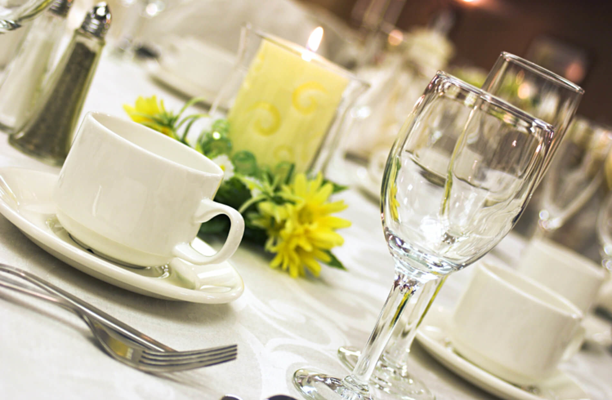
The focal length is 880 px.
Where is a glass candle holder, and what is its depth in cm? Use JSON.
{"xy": [286, 101], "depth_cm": 60.5}
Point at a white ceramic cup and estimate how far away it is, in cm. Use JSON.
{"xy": [138, 195], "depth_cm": 43.7}
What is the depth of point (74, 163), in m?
0.443
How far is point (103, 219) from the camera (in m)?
0.436
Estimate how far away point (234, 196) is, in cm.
56.4
